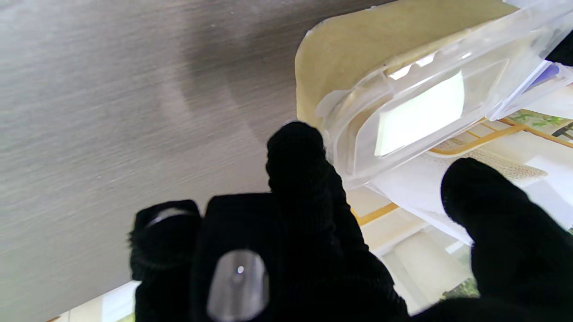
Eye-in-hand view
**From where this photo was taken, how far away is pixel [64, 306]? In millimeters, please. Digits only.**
257

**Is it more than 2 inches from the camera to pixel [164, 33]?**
Yes

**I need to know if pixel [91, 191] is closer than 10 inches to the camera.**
Yes

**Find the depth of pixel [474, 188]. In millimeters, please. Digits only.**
71

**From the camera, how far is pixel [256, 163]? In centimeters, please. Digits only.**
22.8

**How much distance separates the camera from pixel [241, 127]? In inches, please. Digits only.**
7.1

